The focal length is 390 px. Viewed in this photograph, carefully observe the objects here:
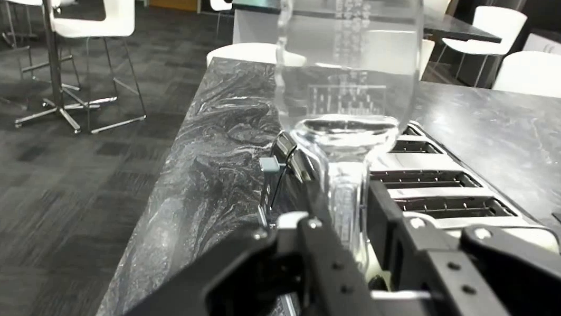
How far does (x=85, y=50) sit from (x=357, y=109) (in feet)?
15.518

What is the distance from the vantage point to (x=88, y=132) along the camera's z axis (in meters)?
2.747

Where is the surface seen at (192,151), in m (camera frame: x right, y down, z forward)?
(-0.176, -0.012, 0.766)

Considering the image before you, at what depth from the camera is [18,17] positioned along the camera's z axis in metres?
4.270

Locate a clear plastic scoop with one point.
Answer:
(346,74)

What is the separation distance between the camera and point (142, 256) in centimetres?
50.4

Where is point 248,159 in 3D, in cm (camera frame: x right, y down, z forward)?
(-6.3, 0.4, 77.0)

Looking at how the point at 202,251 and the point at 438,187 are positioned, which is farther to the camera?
the point at 202,251

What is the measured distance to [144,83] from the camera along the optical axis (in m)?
3.737

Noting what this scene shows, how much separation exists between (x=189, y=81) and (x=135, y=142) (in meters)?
1.441

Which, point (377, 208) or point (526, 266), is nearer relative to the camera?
point (526, 266)

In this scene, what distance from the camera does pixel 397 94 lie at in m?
0.156

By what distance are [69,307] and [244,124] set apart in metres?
1.166

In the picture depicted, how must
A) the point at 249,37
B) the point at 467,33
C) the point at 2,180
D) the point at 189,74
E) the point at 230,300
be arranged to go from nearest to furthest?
1. the point at 230,300
2. the point at 2,180
3. the point at 249,37
4. the point at 467,33
5. the point at 189,74

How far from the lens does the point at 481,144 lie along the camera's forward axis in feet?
3.334

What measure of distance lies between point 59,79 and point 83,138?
566 mm

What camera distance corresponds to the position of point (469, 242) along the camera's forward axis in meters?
0.117

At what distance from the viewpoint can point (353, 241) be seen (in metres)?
0.157
